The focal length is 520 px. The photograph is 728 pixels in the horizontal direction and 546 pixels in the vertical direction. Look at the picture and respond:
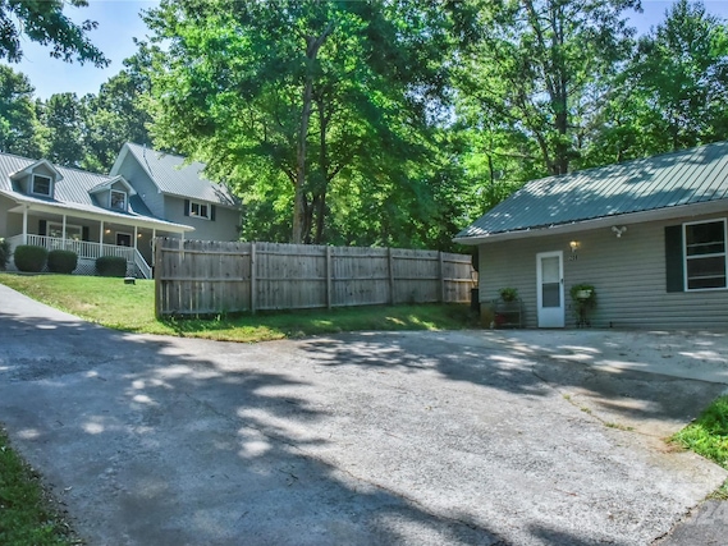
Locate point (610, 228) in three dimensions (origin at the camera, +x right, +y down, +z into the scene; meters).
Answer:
(5.81, -1.06, 12.51)

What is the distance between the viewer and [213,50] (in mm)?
15808

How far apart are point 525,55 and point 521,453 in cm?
2130

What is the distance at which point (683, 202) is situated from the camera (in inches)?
424

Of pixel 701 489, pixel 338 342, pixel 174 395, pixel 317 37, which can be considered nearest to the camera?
pixel 701 489

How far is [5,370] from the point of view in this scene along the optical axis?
610 cm

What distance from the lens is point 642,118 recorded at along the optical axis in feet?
68.9

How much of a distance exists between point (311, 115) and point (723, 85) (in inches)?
628

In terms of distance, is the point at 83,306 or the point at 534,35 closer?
the point at 83,306

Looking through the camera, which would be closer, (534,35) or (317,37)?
(317,37)

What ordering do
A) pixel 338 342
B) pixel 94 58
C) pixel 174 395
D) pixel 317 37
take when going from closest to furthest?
1. pixel 174 395
2. pixel 338 342
3. pixel 94 58
4. pixel 317 37

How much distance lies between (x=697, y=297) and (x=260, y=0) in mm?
14122

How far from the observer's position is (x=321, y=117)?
18686mm

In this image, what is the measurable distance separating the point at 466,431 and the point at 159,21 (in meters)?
18.7

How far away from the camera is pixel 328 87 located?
57.7ft

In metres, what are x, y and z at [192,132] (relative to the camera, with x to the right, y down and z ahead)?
(-5.77, -4.73, 17.47)

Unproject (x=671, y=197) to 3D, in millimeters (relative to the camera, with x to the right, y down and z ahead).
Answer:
(6523, -1605, 11315)

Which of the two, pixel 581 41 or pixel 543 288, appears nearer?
pixel 543 288

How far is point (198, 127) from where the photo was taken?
17285 millimetres

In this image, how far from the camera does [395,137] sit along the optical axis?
1714 centimetres

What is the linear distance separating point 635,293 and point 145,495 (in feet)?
38.7

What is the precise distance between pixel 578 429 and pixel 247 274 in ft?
29.4

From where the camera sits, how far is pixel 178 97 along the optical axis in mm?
16802
